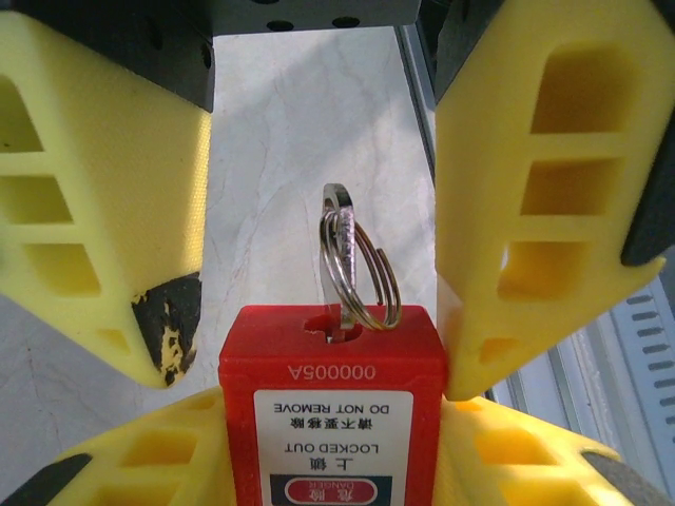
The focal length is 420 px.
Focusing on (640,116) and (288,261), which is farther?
(288,261)

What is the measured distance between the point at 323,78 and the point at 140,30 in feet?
0.85

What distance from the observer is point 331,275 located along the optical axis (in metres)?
0.07

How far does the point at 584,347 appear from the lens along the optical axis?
0.27 metres

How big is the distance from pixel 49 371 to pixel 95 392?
3.3 centimetres

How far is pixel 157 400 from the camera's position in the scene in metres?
0.26

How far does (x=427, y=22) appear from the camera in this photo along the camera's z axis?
313 millimetres

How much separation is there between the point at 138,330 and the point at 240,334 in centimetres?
1.7

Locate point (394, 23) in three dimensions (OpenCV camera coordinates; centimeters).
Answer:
(1.5, -5.4, 9.7)

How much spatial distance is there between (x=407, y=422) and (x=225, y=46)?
32.1 cm

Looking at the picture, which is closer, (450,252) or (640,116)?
(640,116)

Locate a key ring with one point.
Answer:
(374,274)

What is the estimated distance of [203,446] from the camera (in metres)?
0.07

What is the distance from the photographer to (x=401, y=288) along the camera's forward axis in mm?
274

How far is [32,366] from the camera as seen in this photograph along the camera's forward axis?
0.845 ft

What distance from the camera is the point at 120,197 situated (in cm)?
6.1

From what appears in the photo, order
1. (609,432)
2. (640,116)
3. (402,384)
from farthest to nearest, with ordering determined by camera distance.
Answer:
(609,432) → (402,384) → (640,116)

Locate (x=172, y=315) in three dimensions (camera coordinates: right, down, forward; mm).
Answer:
(-30, 12, 78)
